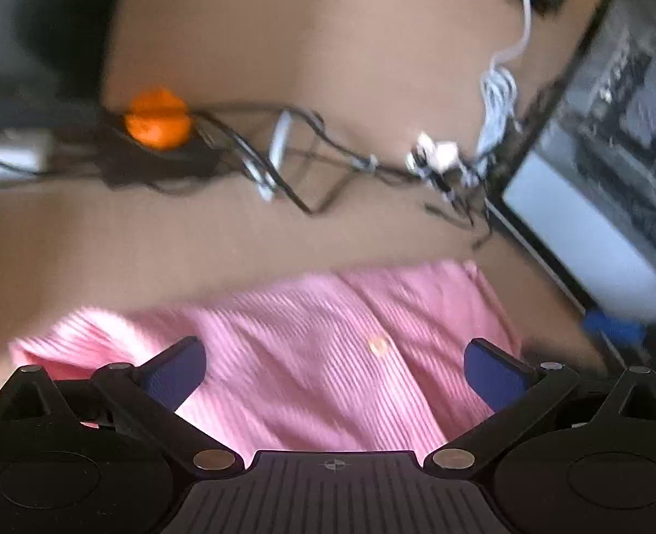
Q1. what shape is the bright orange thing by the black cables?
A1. roughly round

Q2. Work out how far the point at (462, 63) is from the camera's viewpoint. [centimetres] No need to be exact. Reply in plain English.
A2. That's 45 centimetres.

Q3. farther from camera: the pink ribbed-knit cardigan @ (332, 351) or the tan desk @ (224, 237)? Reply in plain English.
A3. The tan desk is the farther one.

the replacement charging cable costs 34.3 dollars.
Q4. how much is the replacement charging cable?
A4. the replacement charging cable costs 34.3 dollars.

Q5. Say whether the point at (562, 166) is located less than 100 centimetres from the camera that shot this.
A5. yes

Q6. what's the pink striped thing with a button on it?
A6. it looks like a piece of clothing, maybe a shirt or cardigan.

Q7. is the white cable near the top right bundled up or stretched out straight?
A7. bundled up

